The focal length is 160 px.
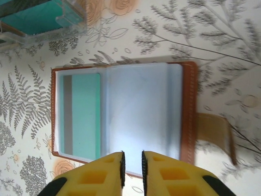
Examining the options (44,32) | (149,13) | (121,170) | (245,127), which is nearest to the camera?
(121,170)

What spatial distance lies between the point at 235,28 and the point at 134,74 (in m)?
0.08

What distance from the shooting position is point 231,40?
0.12 m

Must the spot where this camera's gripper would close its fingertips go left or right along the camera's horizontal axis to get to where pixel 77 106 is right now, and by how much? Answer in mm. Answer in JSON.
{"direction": "left", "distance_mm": 57}

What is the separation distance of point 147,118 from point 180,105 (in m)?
0.03

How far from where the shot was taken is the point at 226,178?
0.12m

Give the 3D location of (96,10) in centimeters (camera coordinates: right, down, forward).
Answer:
(-3.7, -9.1, 16.4)

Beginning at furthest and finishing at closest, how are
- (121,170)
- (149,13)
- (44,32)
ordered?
(44,32), (149,13), (121,170)

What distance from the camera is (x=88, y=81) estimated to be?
157mm

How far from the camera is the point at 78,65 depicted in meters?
0.18

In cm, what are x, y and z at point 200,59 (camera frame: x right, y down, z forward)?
(5.5, -3.0, 12.6)

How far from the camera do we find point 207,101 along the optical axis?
0.12 m

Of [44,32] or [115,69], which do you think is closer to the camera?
[115,69]

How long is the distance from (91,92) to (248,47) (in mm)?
134

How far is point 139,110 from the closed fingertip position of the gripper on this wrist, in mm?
53

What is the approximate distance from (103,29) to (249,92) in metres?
0.14

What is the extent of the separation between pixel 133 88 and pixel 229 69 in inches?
2.98

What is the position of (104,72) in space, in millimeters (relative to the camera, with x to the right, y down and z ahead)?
(-25, -24, 149)

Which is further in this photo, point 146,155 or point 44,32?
point 44,32

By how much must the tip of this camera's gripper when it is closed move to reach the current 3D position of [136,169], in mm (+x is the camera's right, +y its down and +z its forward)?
(3, 29, 50)

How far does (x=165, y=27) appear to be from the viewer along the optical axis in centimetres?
13.6

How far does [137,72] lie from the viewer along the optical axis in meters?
0.14

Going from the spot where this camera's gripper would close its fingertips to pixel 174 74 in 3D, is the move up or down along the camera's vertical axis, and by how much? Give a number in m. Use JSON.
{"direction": "up", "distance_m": 0.054}

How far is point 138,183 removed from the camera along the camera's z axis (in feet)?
0.50

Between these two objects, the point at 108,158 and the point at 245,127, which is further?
the point at 245,127

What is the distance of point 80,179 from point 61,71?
14.0 centimetres

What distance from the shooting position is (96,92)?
155 mm
